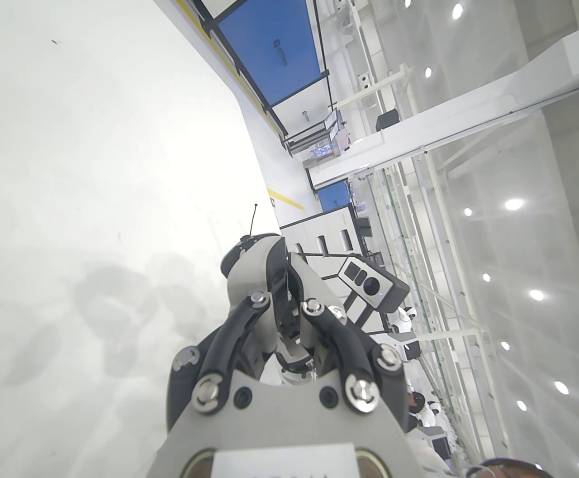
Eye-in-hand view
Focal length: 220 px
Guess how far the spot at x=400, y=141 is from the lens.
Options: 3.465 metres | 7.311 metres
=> 3.465 metres
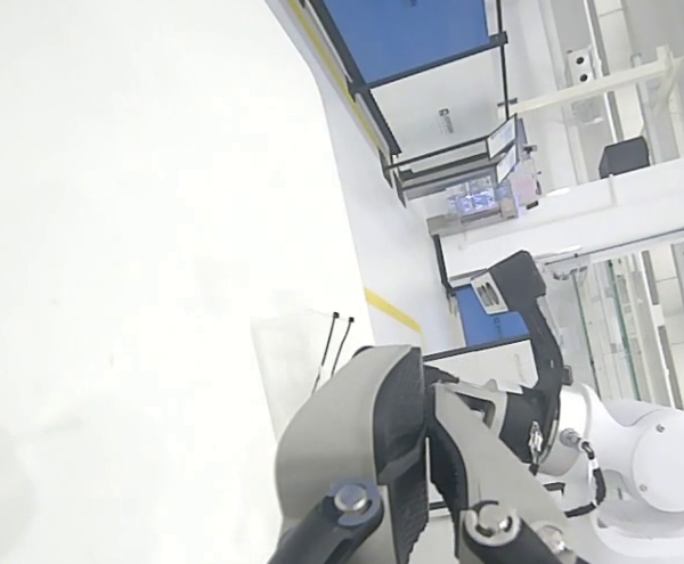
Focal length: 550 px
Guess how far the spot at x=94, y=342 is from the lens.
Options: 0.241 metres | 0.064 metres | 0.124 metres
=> 0.241 metres
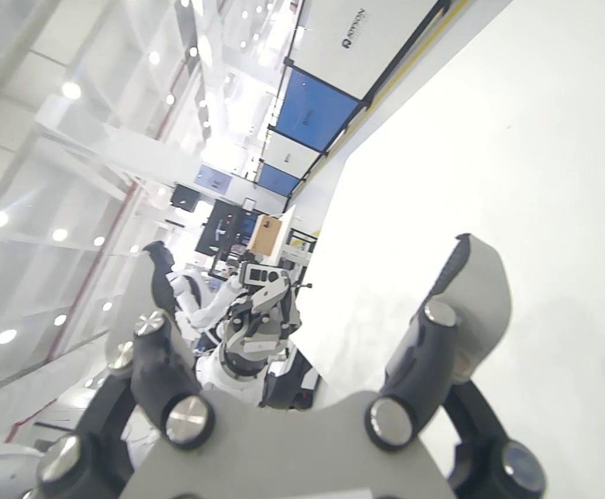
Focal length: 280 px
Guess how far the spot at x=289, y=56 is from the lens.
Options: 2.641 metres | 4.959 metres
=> 2.641 metres
